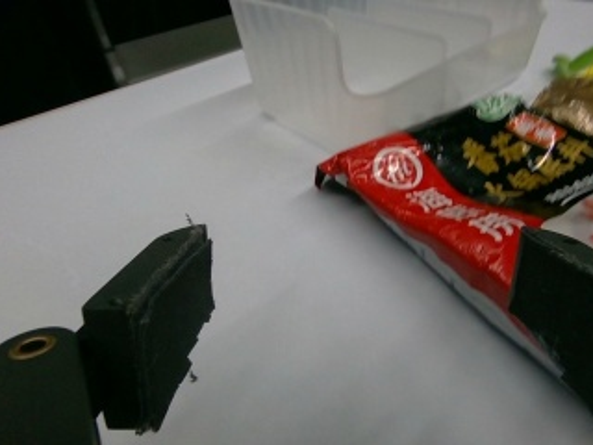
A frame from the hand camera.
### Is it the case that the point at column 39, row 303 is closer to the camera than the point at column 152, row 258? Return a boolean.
false

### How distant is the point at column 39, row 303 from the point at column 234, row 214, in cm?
My estimate is 11cm.

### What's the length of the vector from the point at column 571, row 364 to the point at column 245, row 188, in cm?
They're about 21cm apart.

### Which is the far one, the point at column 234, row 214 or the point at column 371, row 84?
I think the point at column 371, row 84.

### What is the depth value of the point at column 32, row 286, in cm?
The camera is 22cm from the point at column 32, row 286.

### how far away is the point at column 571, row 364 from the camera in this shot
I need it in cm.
It's 7cm away.

